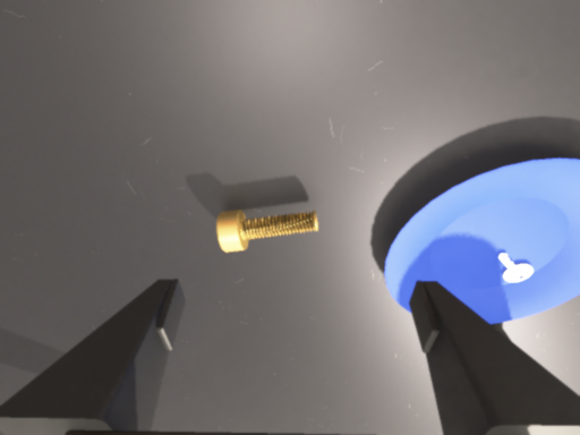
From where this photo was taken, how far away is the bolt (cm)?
25.6 cm

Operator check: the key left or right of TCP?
right

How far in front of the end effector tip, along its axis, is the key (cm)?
12.4 cm

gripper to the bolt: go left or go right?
left

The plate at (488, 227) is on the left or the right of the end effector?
right

